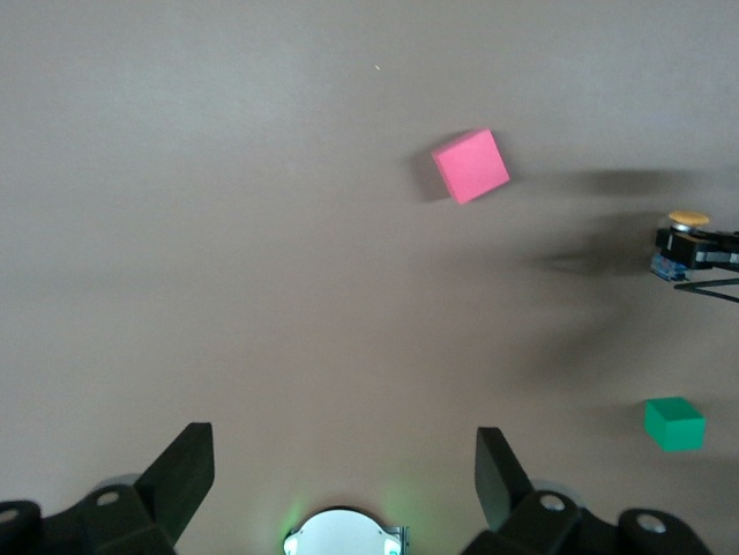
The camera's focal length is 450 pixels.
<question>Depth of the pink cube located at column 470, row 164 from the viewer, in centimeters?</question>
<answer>47.5 cm.</answer>
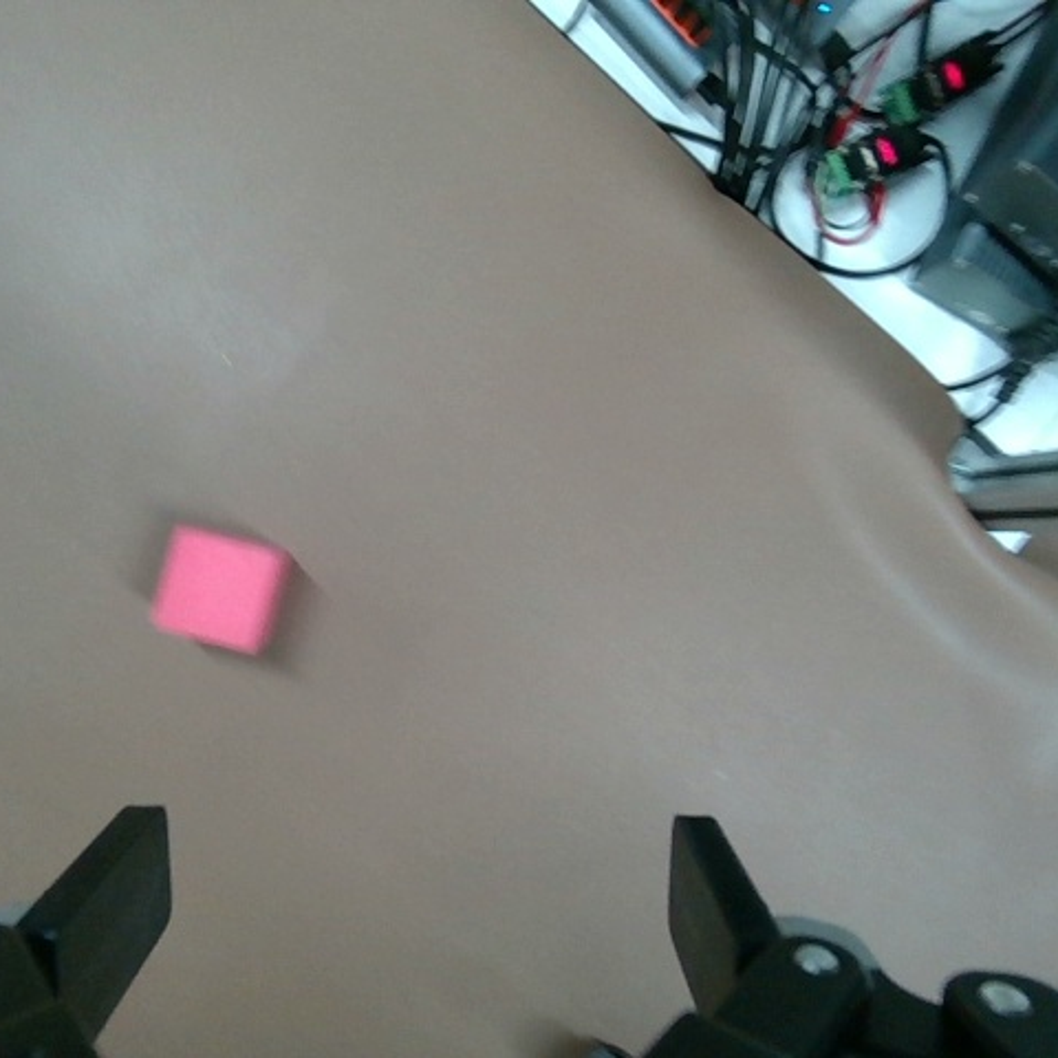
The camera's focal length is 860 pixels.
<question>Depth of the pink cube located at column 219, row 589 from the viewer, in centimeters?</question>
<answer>49.9 cm.</answer>
